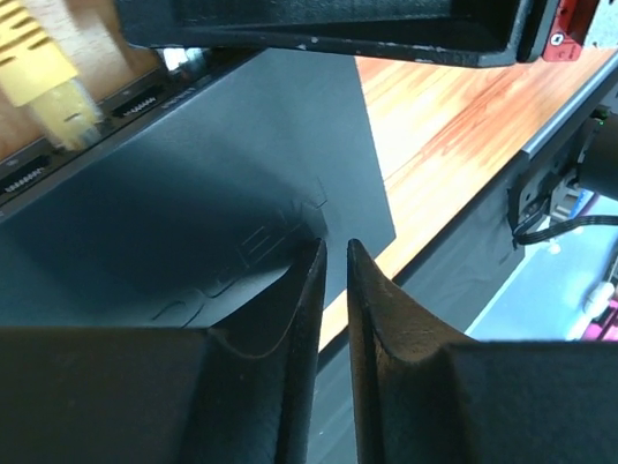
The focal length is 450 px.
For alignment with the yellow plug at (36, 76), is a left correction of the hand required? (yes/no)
yes
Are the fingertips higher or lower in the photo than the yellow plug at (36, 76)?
lower
